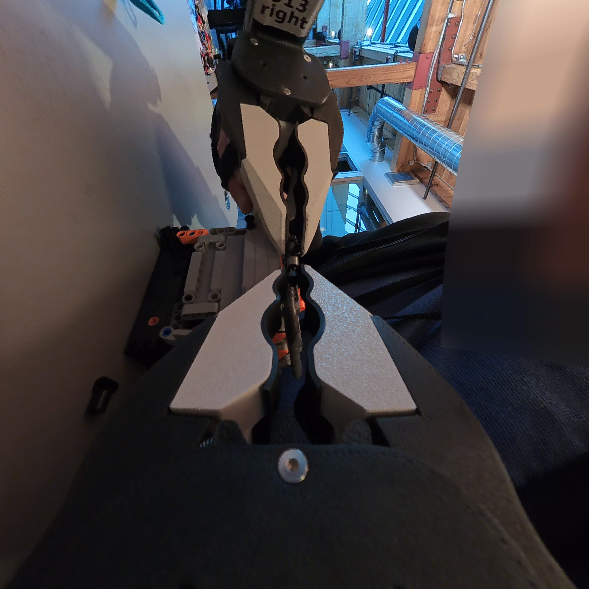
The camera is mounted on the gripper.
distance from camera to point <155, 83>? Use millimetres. 220 millimetres
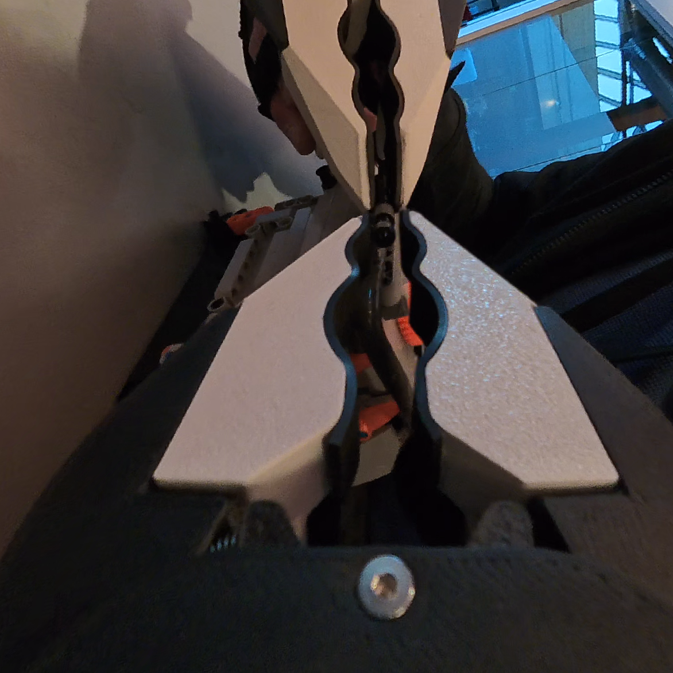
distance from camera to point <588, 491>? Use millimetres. 63 millimetres
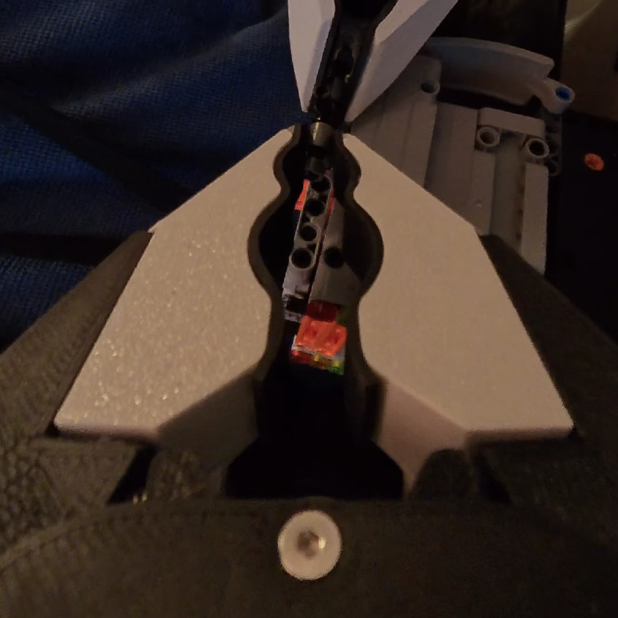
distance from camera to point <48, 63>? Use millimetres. 204 millimetres
